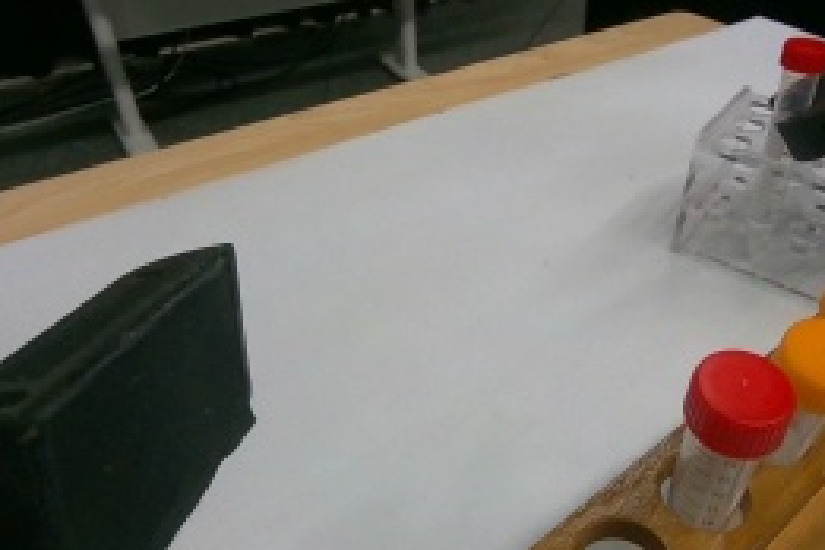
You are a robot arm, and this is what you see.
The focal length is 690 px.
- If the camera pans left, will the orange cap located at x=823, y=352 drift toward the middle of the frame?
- no
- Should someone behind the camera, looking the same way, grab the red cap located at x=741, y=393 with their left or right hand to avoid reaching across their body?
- right
